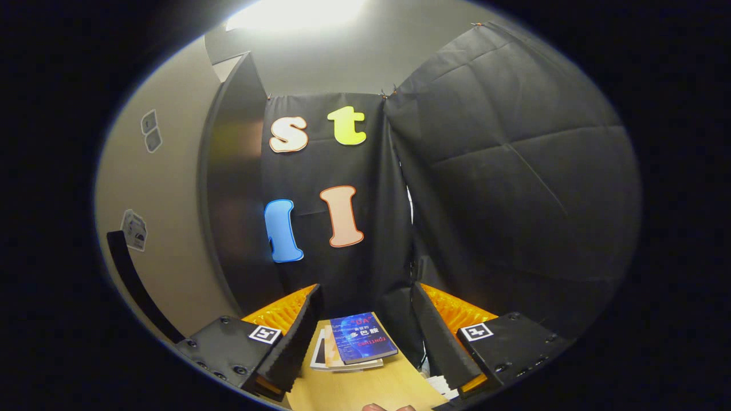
**Question:** What's the camera depth reading for the spot at (x=447, y=182)?
**Answer:** 23.7 inches or so.

**Question:** What's the camera depth reading for the spot at (x=507, y=247)?
**Answer:** 15.2 inches or so.

**Question:** What's the camera depth reading for the spot at (x=332, y=166)?
**Answer:** 33.7 inches or so.

**Question:** What's the camera depth reading for the spot at (x=352, y=212)?
**Answer:** 34.1 inches or so.

**Question:** What's the camera depth reading for the spot at (x=440, y=109)?
**Answer:** 22.3 inches or so.

**Question:** What's the camera depth reading for the spot at (x=345, y=127)?
**Answer:** 35.3 inches or so.

**Question:** In three-dimensional space, how far apart are the spot at (x=507, y=247) and the spot at (x=332, y=166)?
**Answer:** Around 31.5 inches, point to point.

